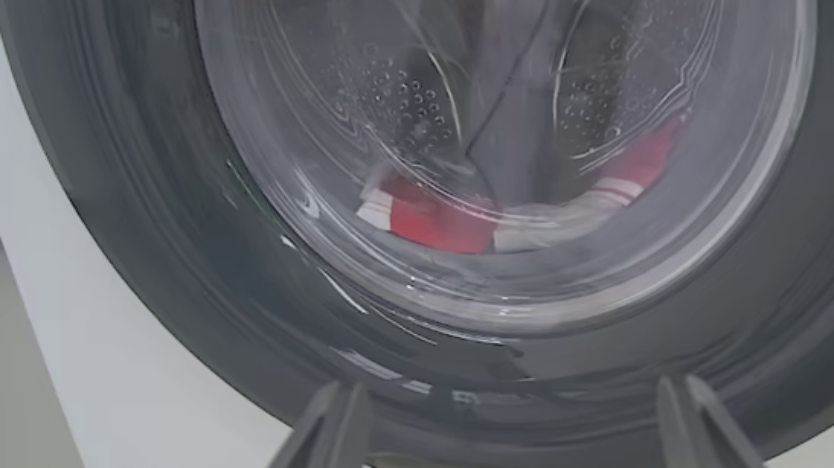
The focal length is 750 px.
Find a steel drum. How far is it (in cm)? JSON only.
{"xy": [378, 70], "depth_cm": 41.8}
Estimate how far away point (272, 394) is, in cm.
40.4
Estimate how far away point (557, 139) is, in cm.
44.0
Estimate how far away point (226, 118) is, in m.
0.398
